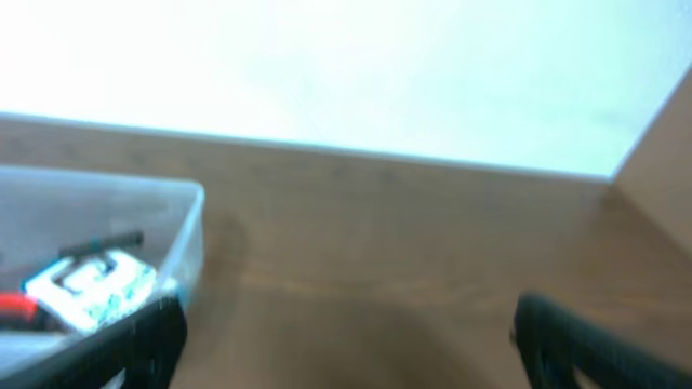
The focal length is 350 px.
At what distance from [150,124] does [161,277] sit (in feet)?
1.506

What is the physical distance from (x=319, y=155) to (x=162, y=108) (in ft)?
0.957

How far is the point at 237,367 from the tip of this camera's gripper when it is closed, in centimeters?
26.8

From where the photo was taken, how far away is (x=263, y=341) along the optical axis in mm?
336

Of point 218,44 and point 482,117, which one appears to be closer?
point 218,44

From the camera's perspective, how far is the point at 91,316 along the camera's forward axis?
302 millimetres

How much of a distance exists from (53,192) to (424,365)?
1.363 feet

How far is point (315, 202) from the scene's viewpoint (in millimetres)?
524

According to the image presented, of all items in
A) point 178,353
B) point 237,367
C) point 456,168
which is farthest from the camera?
point 456,168

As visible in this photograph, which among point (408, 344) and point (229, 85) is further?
point (229, 85)

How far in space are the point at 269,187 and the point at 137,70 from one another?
0.306 meters

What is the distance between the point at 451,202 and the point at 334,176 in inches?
7.65

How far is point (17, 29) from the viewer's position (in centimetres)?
55.4

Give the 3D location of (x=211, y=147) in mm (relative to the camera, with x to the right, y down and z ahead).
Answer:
(-232, -80, 617)

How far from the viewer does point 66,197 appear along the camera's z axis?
366mm

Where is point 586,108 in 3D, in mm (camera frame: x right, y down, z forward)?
(422, -146, 602)

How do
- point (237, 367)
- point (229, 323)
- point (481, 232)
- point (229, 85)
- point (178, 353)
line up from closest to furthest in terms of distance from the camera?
point (178, 353), point (237, 367), point (229, 323), point (481, 232), point (229, 85)

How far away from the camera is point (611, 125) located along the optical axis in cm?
61.9

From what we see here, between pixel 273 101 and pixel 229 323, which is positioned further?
pixel 273 101

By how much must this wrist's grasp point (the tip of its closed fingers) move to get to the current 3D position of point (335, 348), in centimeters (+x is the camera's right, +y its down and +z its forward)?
(-0.7, 11.6, 24.5)

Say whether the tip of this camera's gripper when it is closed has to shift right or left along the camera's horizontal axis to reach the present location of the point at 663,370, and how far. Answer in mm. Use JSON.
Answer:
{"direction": "right", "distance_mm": 52}

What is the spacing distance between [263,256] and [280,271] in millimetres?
32

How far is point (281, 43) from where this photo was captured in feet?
1.802

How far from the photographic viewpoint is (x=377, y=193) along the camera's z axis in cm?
56.1

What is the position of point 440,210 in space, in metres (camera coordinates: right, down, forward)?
(0.152, 0.027, 0.545)

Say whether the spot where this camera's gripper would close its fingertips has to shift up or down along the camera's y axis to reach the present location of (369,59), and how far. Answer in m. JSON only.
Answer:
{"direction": "up", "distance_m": 0.248}

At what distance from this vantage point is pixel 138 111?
62.8cm
